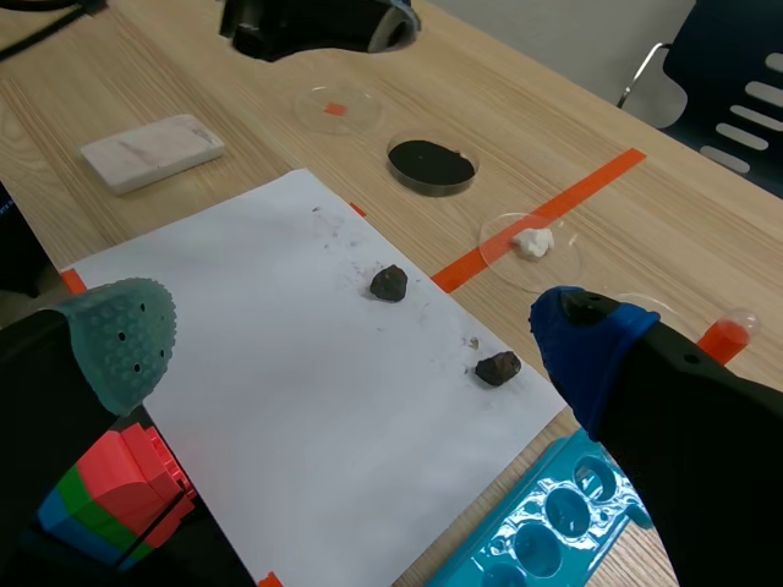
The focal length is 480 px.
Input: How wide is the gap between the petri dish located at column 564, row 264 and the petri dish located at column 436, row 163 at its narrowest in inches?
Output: 1.5 inches
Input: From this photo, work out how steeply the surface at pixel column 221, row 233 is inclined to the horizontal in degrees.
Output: 1°
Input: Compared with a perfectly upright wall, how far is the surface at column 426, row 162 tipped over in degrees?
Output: 88°
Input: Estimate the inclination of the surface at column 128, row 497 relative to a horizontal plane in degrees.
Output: 64°
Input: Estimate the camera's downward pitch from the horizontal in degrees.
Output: 52°
